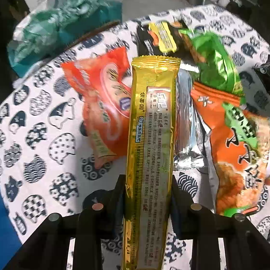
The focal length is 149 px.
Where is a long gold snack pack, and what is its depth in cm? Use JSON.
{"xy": [151, 147], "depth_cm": 9.2}
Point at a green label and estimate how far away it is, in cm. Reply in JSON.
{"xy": [240, 125], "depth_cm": 12.9}
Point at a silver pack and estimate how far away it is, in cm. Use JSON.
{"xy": [186, 122], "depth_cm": 16.0}
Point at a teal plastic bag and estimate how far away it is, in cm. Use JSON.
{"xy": [62, 25], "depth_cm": 22.2}
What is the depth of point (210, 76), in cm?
16.5
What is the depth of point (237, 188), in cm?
10.7
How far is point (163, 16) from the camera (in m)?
0.218
